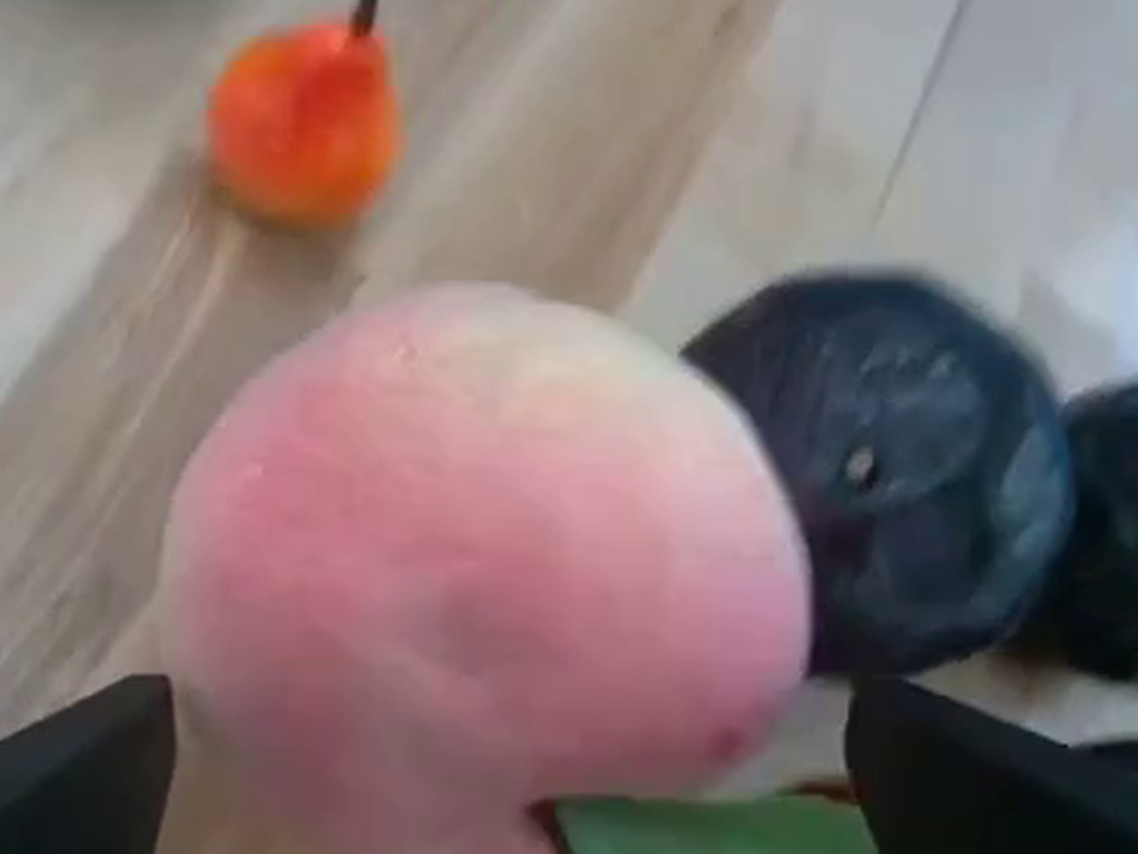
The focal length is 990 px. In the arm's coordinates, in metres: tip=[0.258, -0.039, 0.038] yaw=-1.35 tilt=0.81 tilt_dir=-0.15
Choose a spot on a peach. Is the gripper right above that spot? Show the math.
Peach: pixel (480, 593)
Spot straight below the gripper: (531, 719)
Error right in the image ≈ -0.014 m
Error up in the image ≈ 0.006 m
Image right, in the arm's axes = (cos(yaw), sin(yaw)) = (cos(-1.35), sin(-1.35)) = (0.219, -0.976)
Image up, in the arm's axes = (-sin(yaw), cos(yaw)) = (0.976, 0.219)
Move = error right × image right + error up × image up = -0.014 × (0.219, -0.976) + 0.006 × (0.976, 0.219) = (0.003, 0.015) m
New position = tip + move = (0.258, -0.039) + (0.003, 0.015) = (0.261, -0.024) m
Length of the move = √(0.003² + 0.015²) = 0.015 m
Lined up (within 0.02 m)? 0.015 < 0.02, so yes
